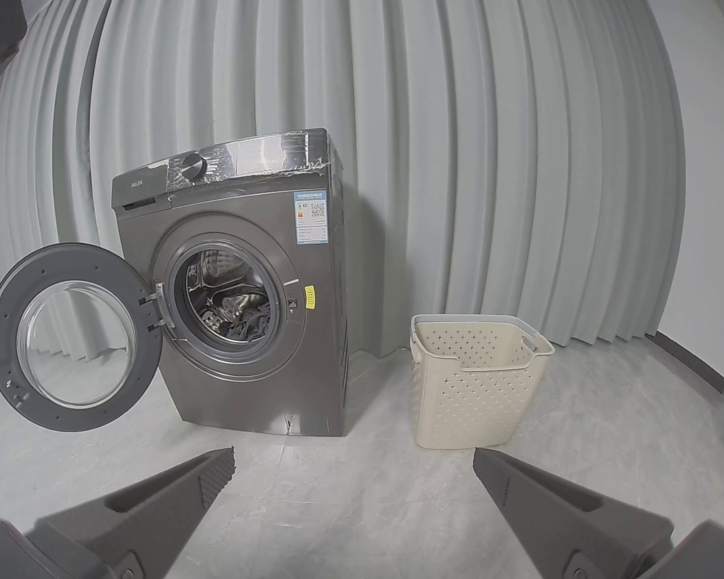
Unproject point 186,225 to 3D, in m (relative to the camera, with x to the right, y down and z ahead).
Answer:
(-0.419, -0.167, 0.541)

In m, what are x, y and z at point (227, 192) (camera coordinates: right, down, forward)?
(-0.291, -0.220, 0.512)

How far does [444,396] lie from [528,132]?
1.131m

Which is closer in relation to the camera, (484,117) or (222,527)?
(222,527)

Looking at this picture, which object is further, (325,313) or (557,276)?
(557,276)

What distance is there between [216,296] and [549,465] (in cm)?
129.5

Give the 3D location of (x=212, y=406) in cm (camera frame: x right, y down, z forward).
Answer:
(-48.5, 36.9, 69.7)

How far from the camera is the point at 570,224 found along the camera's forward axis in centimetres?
103.6

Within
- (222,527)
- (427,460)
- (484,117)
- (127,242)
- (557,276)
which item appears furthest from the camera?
(557,276)

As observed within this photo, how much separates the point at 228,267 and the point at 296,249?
1.499 ft

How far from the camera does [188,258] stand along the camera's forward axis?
56.1 cm

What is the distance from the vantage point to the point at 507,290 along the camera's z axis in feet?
3.755

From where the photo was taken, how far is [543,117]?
0.894 meters

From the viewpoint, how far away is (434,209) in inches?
41.62

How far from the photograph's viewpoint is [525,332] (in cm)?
73.9

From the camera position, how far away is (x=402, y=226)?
1101mm

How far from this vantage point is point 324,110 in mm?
886

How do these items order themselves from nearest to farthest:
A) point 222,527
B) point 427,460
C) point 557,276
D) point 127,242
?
point 222,527 → point 127,242 → point 427,460 → point 557,276

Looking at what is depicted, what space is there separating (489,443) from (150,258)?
3.677ft

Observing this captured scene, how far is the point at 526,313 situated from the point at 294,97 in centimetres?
144.5

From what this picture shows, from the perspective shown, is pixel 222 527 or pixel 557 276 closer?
pixel 222 527

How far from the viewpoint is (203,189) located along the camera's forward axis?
1.657 feet

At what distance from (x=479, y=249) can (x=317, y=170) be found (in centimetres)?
84.3
